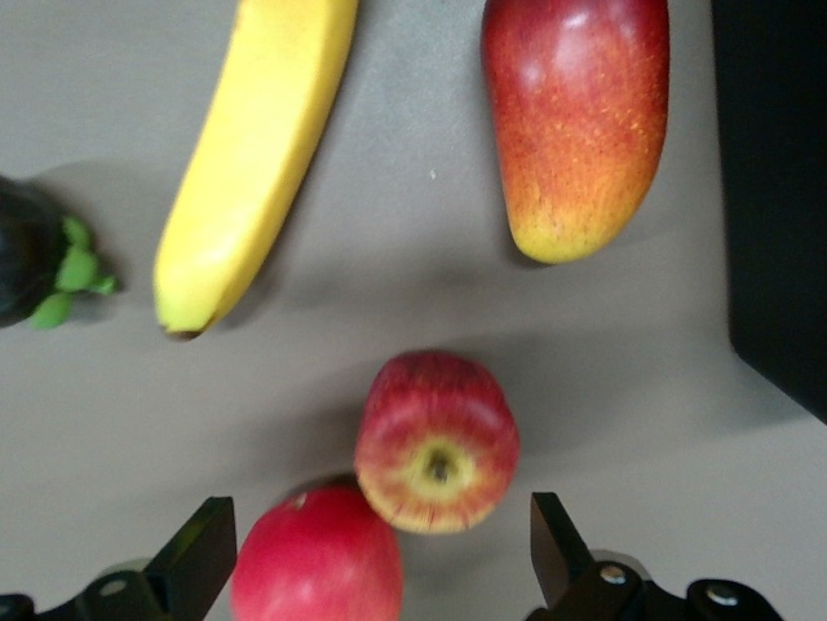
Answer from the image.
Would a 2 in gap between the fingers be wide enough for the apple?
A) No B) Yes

A

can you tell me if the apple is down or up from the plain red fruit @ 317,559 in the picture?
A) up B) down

A

